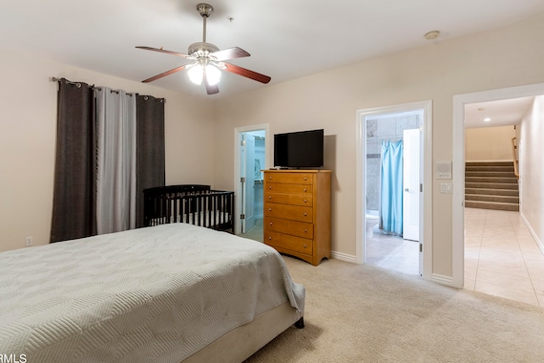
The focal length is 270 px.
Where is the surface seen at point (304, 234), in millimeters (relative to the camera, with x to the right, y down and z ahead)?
(423, 690, 3558)

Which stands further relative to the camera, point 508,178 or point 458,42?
point 508,178

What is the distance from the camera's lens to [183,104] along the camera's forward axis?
190 inches

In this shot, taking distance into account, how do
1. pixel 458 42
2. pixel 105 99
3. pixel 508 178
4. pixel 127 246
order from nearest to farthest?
pixel 127 246, pixel 458 42, pixel 105 99, pixel 508 178

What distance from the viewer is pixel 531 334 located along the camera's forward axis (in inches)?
83.4

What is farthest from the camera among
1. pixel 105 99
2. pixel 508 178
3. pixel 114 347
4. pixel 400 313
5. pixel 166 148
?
pixel 508 178

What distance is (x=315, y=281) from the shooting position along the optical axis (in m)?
3.04

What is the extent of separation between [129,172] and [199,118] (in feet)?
5.62

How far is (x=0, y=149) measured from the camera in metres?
3.02

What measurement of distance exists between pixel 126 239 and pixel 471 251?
4697 millimetres

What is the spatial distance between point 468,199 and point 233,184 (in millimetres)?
7826

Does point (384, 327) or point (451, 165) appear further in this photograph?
point (451, 165)

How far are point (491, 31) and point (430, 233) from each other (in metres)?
2.12

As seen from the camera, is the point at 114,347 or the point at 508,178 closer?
the point at 114,347

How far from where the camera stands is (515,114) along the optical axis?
6.46m

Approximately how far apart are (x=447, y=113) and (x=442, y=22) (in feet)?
2.95

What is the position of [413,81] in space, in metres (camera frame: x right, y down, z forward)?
(1.62, -1.15, 3.10)

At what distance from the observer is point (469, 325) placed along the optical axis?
2.23 meters

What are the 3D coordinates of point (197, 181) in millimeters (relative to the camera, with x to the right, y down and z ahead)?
(-1457, 4, 5132)

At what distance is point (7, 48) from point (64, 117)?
906 mm

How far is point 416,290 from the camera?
284cm

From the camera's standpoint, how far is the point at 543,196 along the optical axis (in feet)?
13.8

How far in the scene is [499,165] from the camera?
9358 mm
